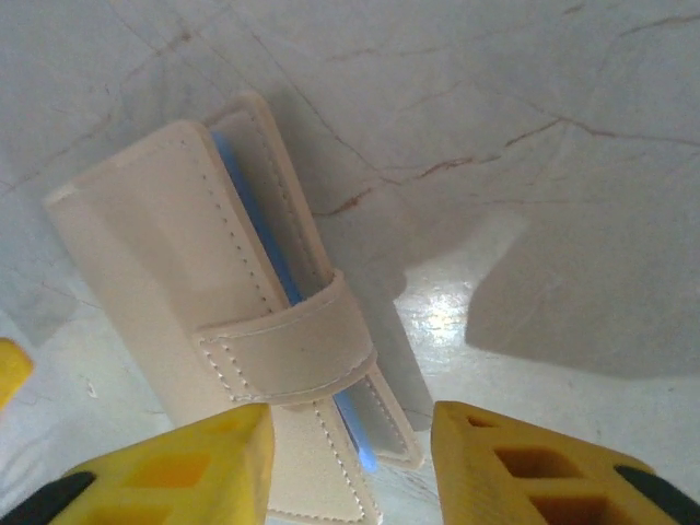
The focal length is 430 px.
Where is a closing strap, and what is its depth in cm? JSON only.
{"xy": [300, 354], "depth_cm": 8.8}
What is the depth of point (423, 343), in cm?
11.0
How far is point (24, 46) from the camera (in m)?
0.12
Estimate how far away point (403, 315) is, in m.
0.11
